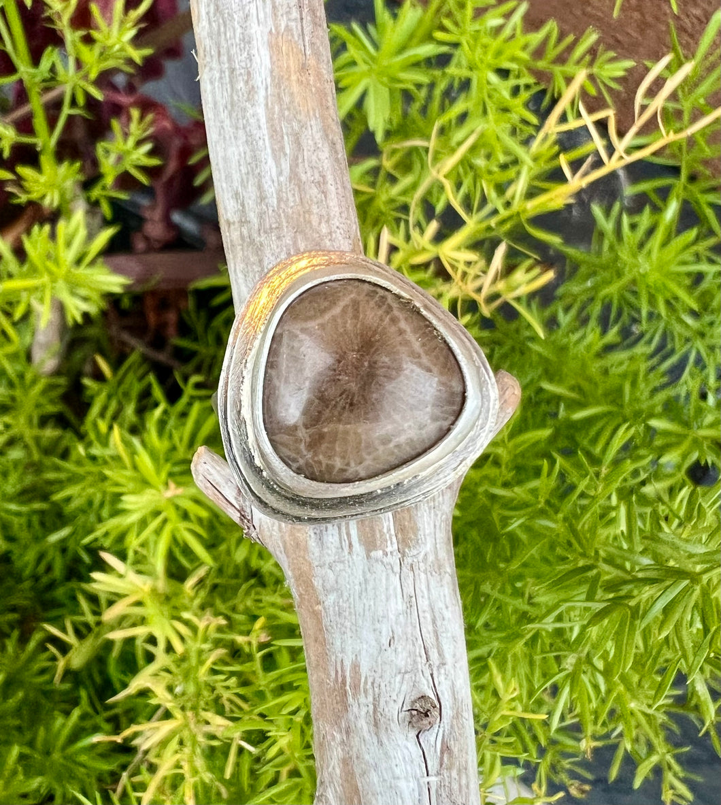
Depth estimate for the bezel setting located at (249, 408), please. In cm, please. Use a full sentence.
The bezel setting located at (249, 408) lies at roughly 6.8 cm from the camera.
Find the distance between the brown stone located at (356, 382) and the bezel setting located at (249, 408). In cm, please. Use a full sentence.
The Euclidean distance from the brown stone located at (356, 382) to the bezel setting located at (249, 408) measures 0.8 cm.
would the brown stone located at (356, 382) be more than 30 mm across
no
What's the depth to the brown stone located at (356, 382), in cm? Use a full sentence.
The brown stone located at (356, 382) lies at roughly 6.9 cm from the camera.
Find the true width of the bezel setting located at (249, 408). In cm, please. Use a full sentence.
Side to side, the width of the bezel setting located at (249, 408) is about 2.1 cm.
